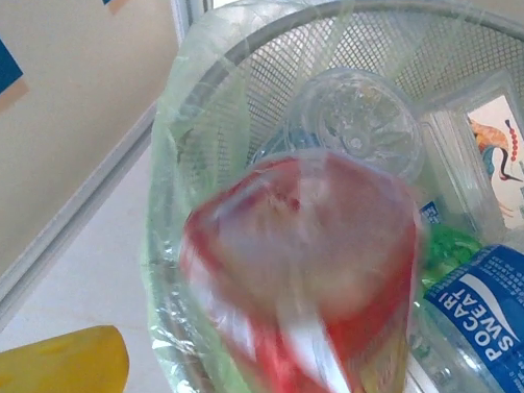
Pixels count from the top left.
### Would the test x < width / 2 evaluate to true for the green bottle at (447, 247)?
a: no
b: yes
a: no

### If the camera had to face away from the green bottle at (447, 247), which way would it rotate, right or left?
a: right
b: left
b: left

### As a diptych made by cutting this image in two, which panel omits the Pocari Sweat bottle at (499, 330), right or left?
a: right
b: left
b: left

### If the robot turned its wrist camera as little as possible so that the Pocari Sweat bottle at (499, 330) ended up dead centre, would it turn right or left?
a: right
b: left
a: right

